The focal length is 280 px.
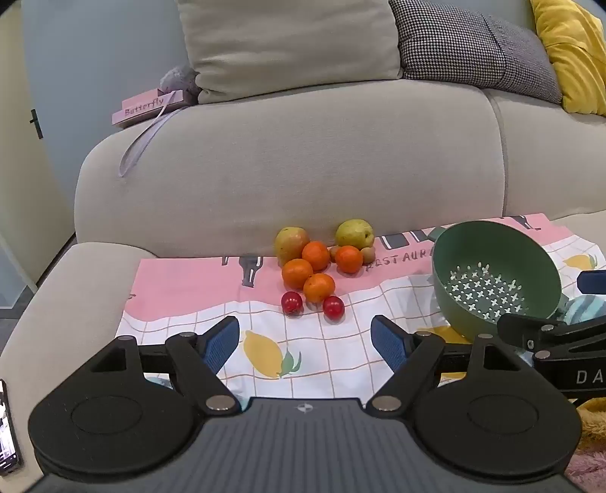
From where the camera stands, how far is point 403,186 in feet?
1.569

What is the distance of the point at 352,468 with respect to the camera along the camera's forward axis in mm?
40

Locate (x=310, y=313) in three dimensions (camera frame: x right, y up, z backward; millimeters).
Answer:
(7, -86, -384)

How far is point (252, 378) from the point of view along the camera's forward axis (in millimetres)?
307

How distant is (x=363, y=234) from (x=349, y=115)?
0.210 metres

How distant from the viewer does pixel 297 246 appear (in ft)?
1.509

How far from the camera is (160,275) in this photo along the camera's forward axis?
459 millimetres

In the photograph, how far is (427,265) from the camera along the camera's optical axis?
41.6 cm

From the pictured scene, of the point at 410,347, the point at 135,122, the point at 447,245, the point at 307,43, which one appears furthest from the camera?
the point at 135,122

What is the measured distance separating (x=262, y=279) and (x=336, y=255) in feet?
0.405

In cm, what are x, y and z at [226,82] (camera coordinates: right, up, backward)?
(-14.7, 31.6, -44.7)

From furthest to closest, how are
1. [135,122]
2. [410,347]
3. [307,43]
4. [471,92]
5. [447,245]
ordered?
[135,122] → [471,92] → [307,43] → [447,245] → [410,347]

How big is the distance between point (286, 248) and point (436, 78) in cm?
47.1

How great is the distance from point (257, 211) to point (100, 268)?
330mm

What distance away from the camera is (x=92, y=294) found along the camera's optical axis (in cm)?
38.7

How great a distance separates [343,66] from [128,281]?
22.01 inches

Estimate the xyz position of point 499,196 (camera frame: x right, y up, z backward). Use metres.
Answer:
(0.410, 0.116, -0.488)

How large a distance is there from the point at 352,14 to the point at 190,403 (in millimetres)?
590

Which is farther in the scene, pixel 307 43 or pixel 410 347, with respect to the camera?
pixel 307 43

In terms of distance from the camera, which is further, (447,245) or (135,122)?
(135,122)

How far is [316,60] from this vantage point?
43.1 centimetres

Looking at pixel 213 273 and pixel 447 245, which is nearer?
pixel 447 245

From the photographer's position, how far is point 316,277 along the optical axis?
388 millimetres
